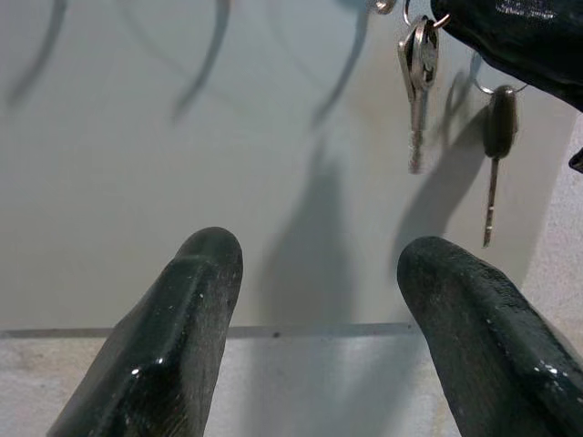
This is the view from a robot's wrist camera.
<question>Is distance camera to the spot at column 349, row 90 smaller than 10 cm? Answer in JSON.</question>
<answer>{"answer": false}</answer>
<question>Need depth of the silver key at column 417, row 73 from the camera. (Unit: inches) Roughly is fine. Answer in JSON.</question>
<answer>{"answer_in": 6}</answer>
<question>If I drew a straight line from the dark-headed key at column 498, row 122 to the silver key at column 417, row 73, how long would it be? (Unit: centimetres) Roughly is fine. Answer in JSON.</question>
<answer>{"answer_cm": 5}</answer>
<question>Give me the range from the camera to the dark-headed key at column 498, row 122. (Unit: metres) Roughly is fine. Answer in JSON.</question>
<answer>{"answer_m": 0.17}</answer>
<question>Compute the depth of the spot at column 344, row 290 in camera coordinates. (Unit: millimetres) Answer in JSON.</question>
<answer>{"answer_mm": 217}</answer>
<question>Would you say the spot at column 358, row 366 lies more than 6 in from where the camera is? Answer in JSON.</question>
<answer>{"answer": true}</answer>
